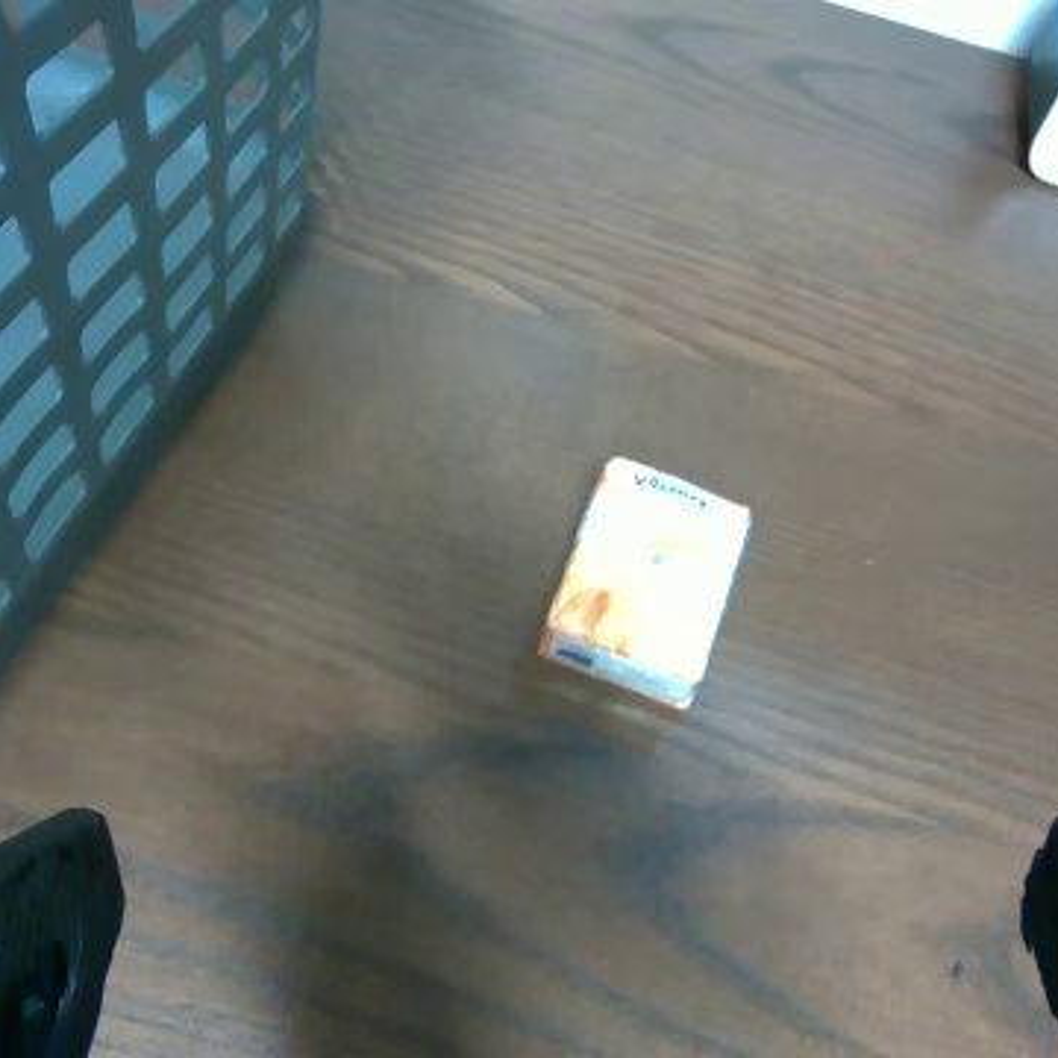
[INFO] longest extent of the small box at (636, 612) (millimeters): 74
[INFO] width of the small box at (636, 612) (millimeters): 52
